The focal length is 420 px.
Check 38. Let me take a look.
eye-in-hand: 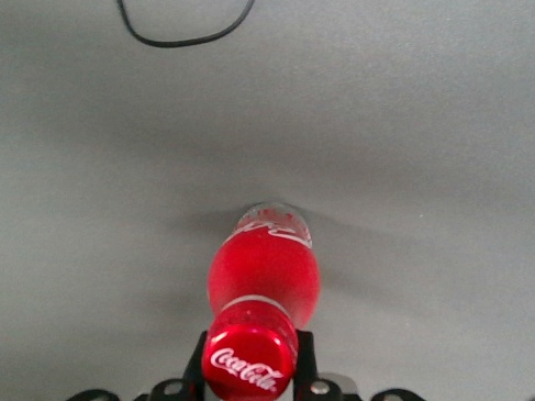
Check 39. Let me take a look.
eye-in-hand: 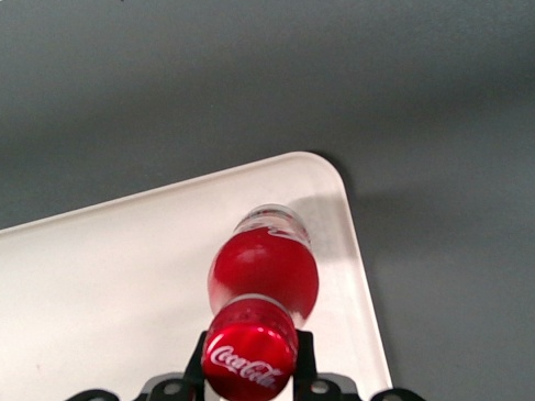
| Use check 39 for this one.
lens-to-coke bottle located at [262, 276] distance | 16.9 centimeters |
